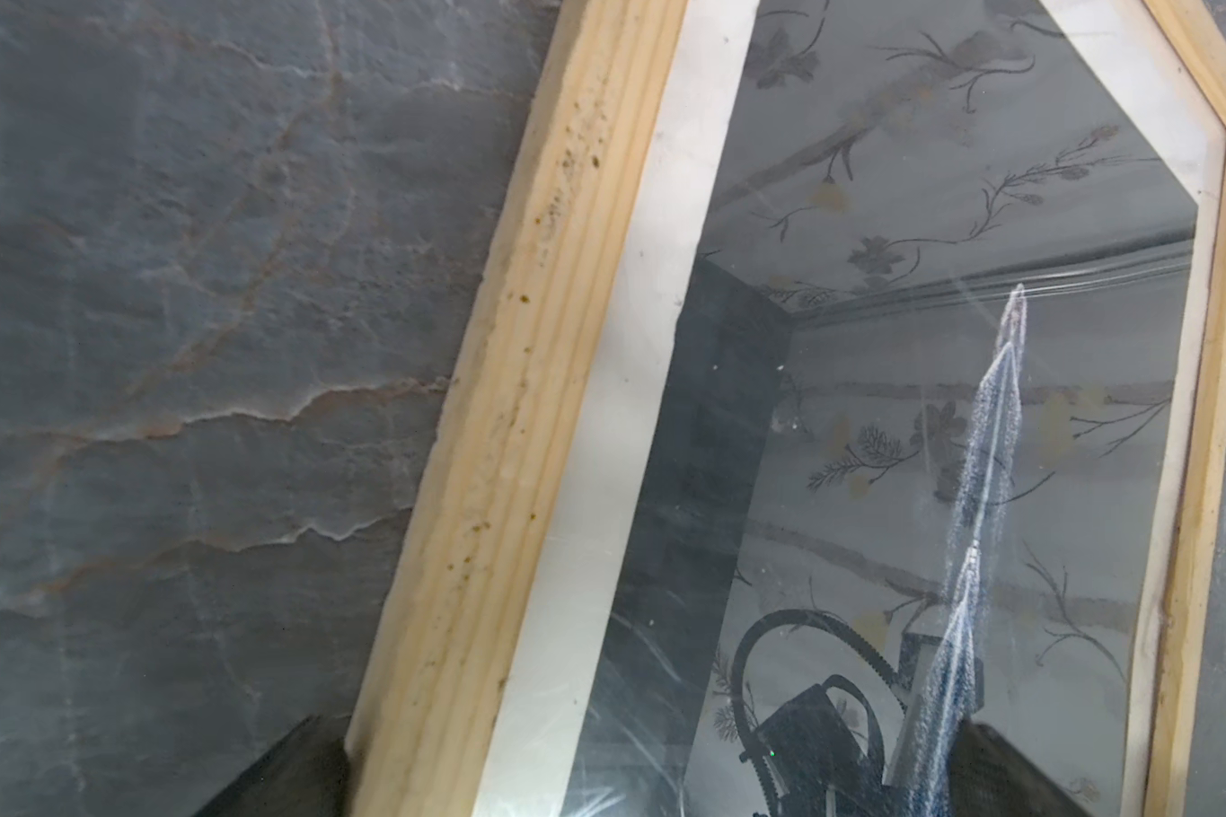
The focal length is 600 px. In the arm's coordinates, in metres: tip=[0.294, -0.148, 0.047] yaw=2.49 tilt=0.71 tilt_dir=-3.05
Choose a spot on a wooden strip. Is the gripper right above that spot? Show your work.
Wooden strip: at (510, 413)
Going straight down, the gripper lands at: (551, 664)
Gap right in the picture ≈ -0.013 m
Gap up in the picture ≈ 0.049 m
Picture right, in the arm's axes = (cos(yaw), sin(yaw)) = (cos(2.49), sin(2.49)) = (-0.795, 0.606)
Picture up, in the arm's axes = (-sin(yaw), cos(yaw)) = (-0.606, -0.795)
Move = gap right * picture right + gap up * picture up = -0.013 * (-0.795, 0.606) + 0.049 * (-0.606, -0.795) = (-0.019, -0.047) m
Goal = tip + move = (0.294, -0.148) + (-0.019, -0.047) = (0.275, -0.195) m
Length of the move = sqrt((-0.019)^2 + (-0.047)^2) = 0.051 m
Lined up (within 0.02 m)? 0.051 >= 0.02, so no
